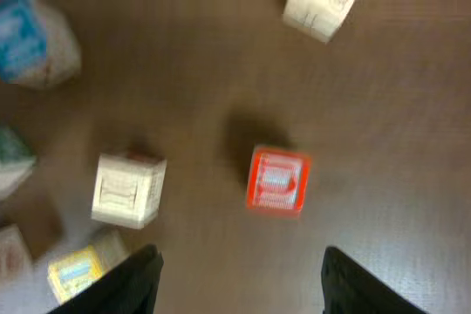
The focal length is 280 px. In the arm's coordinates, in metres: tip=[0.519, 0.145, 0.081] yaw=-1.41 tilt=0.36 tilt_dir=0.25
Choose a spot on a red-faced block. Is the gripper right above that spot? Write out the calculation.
Red-faced block: at (276, 180)
Where the gripper would land: (244, 200)
Error right in the picture: about 0.018 m
Error up in the picture: about 0.018 m
Picture right, in the arm's axes = (cos(yaw), sin(yaw)) = (cos(-1.41), sin(-1.41)) = (0.160, -0.987)
Picture up, in the arm's axes = (-sin(yaw), cos(yaw)) = (0.987, 0.160)
Move = error right * picture right + error up * picture up = 0.018 * (0.160, -0.987) + 0.018 * (0.987, 0.160) = (0.021, -0.015) m
New position = tip + move = (0.519, 0.145) + (0.021, -0.015) = (0.540, 0.130) m
Distance to move = sqrt(0.021^2 + (-0.015)^2) = 0.026 m
Lined up (within 0.02 m)? 0.026 >= 0.02, so no
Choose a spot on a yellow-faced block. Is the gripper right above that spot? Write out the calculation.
Yellow-faced block: at (80, 270)
Where the gripper would land: (244, 200)
Error right in the picture: about -0.093 m
Error up in the picture: about -0.037 m
Picture right, in the arm's axes = (cos(yaw), sin(yaw)) = (cos(-1.41), sin(-1.41)) = (0.160, -0.987)
Picture up, in the arm's axes = (-sin(yaw), cos(yaw)) = (0.987, 0.160)
Move = error right * picture right + error up * picture up = -0.093 * (0.160, -0.987) + (-0.037) * (0.987, 0.160) = (-0.051, 0.086) m
New position = tip + move = (0.519, 0.145) + (-0.051, 0.086) = (0.468, 0.231) m
Distance to move = sqrt((-0.051)^2 + 0.086^2) = 0.100 m
Lined up (within 0.02 m)? 0.100 >= 0.02, so no
